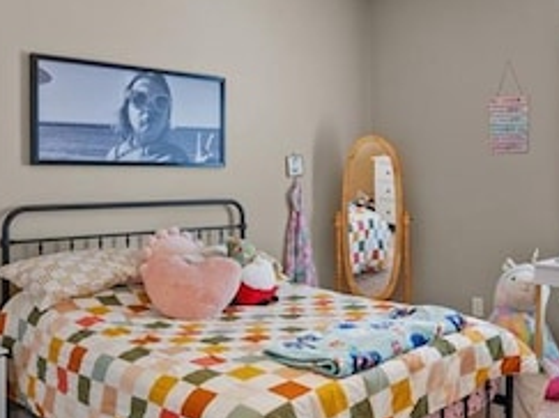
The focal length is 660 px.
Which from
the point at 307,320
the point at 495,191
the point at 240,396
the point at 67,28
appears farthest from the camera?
the point at 495,191

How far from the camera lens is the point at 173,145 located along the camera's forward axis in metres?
4.03

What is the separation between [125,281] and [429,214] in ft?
7.60

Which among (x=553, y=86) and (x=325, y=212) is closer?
(x=553, y=86)

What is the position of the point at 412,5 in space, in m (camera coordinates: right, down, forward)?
(0.99, -1.50, 4.74)

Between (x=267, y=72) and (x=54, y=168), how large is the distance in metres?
1.56

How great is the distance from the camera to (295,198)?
4.56 meters

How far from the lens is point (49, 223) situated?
363 cm

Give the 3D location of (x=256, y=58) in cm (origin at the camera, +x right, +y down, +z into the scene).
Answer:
(-13, -100, 442)

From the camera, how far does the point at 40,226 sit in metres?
3.60

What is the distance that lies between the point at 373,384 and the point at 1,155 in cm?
225

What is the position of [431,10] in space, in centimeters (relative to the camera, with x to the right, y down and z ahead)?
(110, -143, 462)

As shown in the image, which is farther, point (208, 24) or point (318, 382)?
point (208, 24)

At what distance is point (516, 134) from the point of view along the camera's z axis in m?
4.14

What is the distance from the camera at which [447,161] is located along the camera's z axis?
4.57 m

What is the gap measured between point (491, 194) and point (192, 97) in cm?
203

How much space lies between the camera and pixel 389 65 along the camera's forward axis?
4.96m

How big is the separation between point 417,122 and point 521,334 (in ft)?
5.96

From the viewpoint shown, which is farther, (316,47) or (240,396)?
(316,47)

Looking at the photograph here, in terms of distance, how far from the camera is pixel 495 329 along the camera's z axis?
2734 millimetres

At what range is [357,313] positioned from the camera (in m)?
3.06

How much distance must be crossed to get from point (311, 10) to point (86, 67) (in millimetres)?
1759

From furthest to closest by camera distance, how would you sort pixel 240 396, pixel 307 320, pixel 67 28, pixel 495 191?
1. pixel 495 191
2. pixel 67 28
3. pixel 307 320
4. pixel 240 396
